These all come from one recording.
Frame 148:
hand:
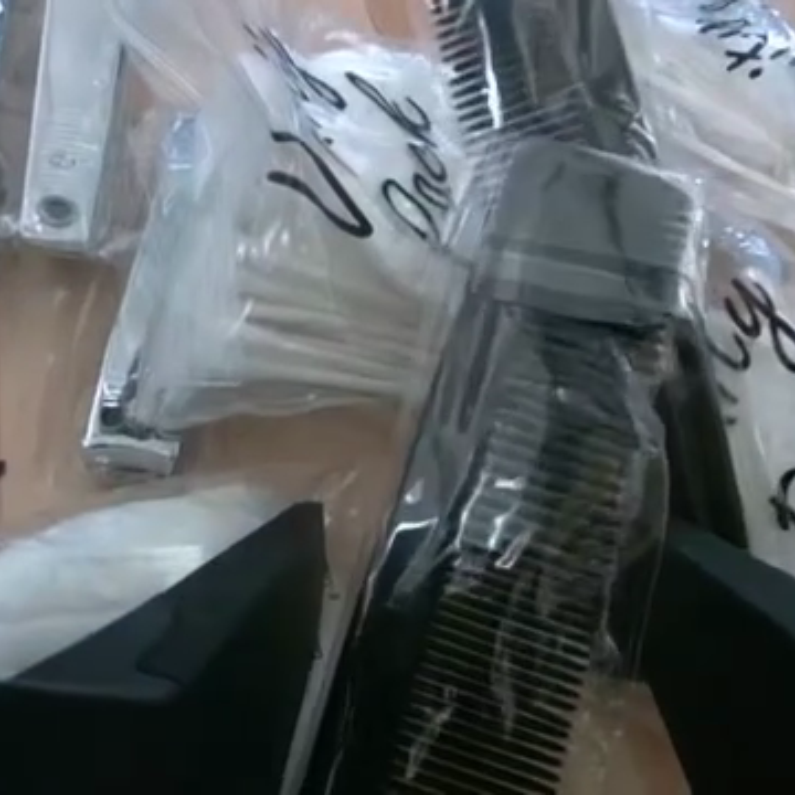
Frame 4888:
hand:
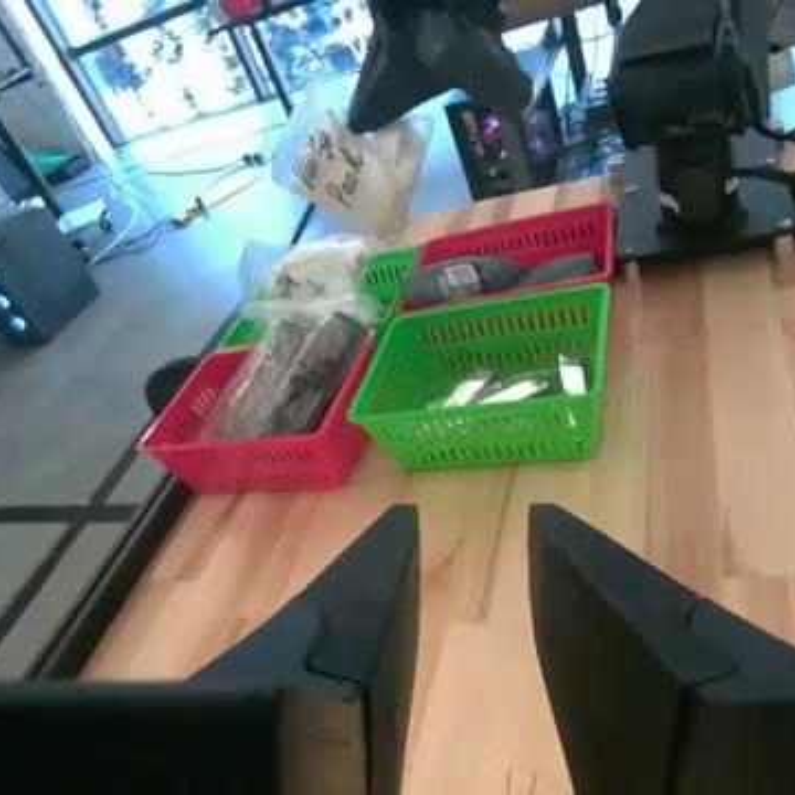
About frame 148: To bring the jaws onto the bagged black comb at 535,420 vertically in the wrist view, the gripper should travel 0.02 m up.
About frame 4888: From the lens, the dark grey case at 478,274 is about 0.52 m away.
